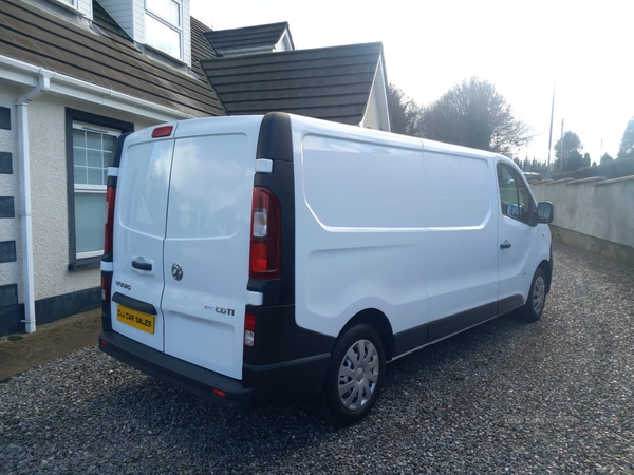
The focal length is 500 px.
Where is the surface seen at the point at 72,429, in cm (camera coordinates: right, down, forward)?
(-172, 135, 353)

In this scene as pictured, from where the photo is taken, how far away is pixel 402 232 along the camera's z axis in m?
3.96

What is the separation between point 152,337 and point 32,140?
3.42 m

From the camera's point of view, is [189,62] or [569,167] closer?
[189,62]

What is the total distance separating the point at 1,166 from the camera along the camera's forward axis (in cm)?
528

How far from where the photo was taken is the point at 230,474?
3.00m

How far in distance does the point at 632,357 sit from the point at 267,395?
13.4 ft

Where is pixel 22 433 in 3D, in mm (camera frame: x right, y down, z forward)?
(-2035, 1356, 3471)

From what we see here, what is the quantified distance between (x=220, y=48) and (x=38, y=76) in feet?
32.9

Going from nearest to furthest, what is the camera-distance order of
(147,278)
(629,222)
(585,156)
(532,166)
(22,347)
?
(147,278)
(22,347)
(629,222)
(585,156)
(532,166)

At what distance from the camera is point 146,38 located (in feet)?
29.5

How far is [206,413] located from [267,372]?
1.08 m

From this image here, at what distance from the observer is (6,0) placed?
6102 mm

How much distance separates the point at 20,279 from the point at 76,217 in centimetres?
113

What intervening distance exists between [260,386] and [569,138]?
209 feet

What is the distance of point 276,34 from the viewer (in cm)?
1477

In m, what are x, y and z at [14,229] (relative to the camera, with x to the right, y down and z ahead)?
(-3.28, -0.09, 5.44)

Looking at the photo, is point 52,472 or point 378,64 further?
point 378,64

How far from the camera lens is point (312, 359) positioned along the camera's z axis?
323 centimetres

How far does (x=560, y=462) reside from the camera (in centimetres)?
318

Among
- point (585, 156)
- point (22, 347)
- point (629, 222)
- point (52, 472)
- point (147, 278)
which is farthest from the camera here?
point (585, 156)

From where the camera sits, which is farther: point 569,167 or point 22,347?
point 569,167

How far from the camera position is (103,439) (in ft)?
11.2
